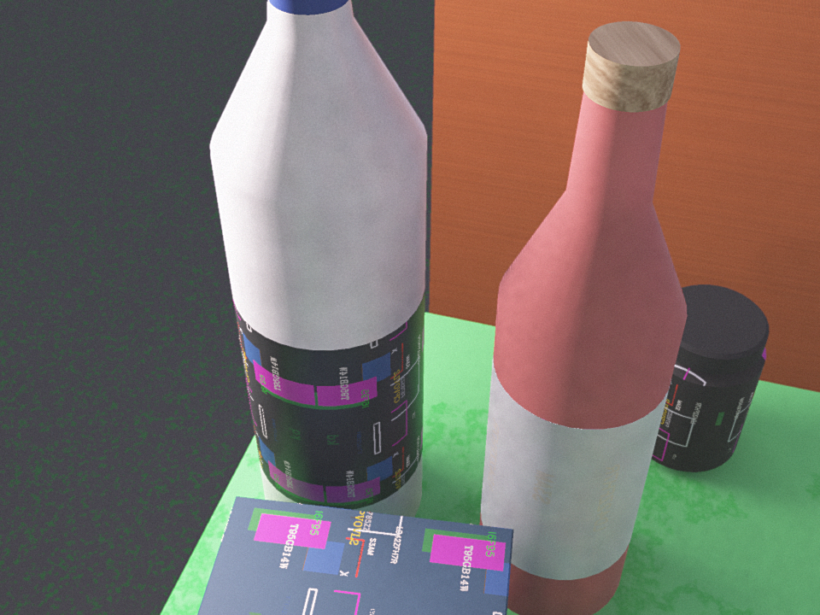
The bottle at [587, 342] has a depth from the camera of 15.2 in.
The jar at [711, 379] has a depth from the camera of 20.9 in.
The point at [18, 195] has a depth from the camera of 85.1 in.
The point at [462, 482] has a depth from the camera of 22.9 in.
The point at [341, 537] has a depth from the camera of 18.1 in.
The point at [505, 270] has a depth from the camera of 40.9 in.
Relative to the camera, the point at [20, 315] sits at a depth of 74.5 in.
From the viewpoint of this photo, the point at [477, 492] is 22.6 in away.
